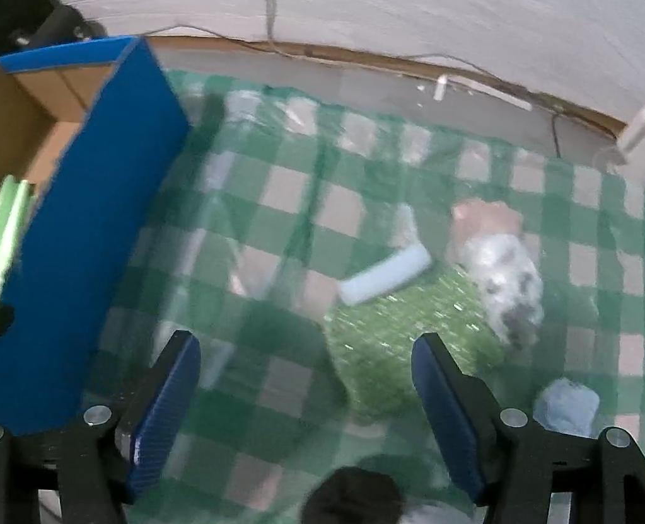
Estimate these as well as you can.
- I'd like to know which is nearer the camera: the black cloth at (x=352, y=514) or the white roll at (x=384, y=275).
- The black cloth is in front.
- How far into the scene is point (x=469, y=322), counting from the camera?
- That's 23.2 cm.
- Checking: how far is the pale blue cloth at (x=567, y=407) from my camera right now?
- Estimated at 19.8 cm.
- Let me know the depth of the glittery green cloth at (x=403, y=338).
- Approximately 24.5 cm.
- What's the range from the camera to the green checked table at (x=604, y=275)?
- Close to 26.4 cm.
- Does point (x=323, y=179) fall at a range of less than 10 cm from the camera? Return a boolean.
- false
